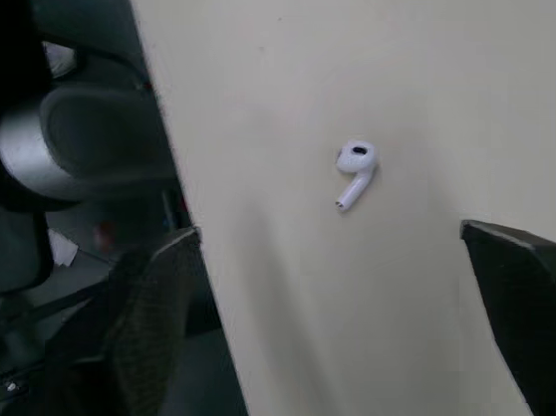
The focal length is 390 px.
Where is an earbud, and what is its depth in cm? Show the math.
Pixel: (358, 155)
Endpoints: (356, 140), (356, 199)
Size in the image = 199 - 140 = 59 px
True size ≈ 2.6 cm
Distance from the camera = focal length * true size / size in the image = 390 * 2.6 / 59 = 17.2 cm
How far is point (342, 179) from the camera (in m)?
0.18
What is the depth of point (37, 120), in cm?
27.3
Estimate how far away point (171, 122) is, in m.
0.18
